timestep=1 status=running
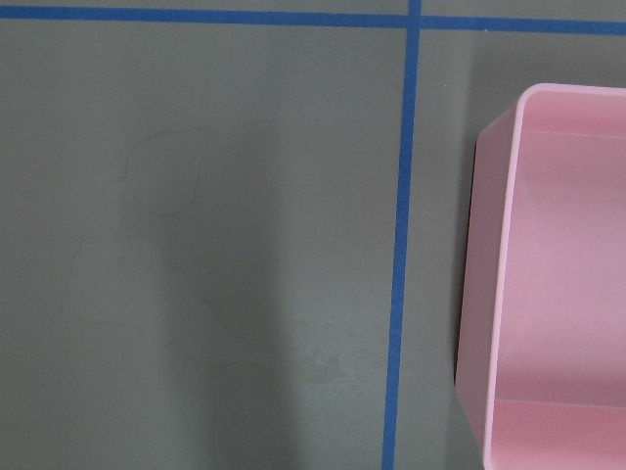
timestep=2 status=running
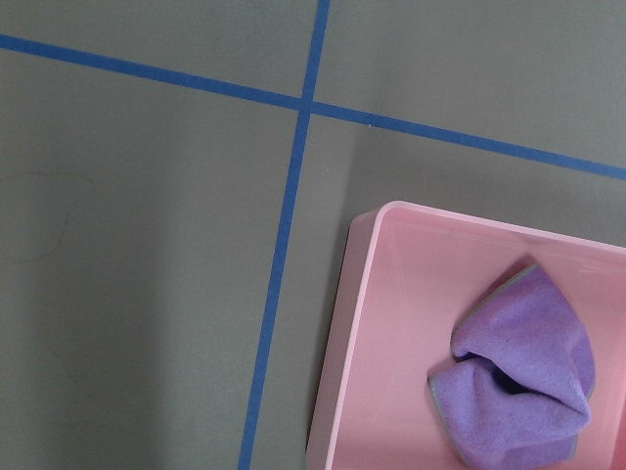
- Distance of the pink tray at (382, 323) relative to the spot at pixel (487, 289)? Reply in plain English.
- The spot at pixel (487, 289) and the pink tray at (382, 323) sit about 4 inches from each other.
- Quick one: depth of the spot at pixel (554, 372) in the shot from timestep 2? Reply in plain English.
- The range from the camera to the spot at pixel (554, 372) in the shot from timestep 2 is 15 inches.
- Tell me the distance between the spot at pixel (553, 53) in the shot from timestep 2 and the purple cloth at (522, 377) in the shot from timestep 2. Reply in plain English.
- The segment joining the spot at pixel (553, 53) in the shot from timestep 2 and the purple cloth at (522, 377) in the shot from timestep 2 has a length of 11 inches.
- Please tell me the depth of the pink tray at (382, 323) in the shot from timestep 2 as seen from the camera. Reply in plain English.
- The z-distance from the camera to the pink tray at (382, 323) in the shot from timestep 2 is 16 inches.
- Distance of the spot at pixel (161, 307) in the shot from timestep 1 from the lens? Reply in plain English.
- Along the camera's viewing axis, the spot at pixel (161, 307) in the shot from timestep 1 is 15 inches out.
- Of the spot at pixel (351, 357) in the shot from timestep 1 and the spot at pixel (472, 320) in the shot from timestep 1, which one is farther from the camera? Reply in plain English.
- From the camera's viewpoint, the farther of the spot at pixel (472, 320) in the shot from timestep 1 and the spot at pixel (351, 357) in the shot from timestep 1 is the spot at pixel (351, 357) in the shot from timestep 1.
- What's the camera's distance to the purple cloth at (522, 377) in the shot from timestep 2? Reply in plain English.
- The depth of the purple cloth at (522, 377) in the shot from timestep 2 is 15 inches.
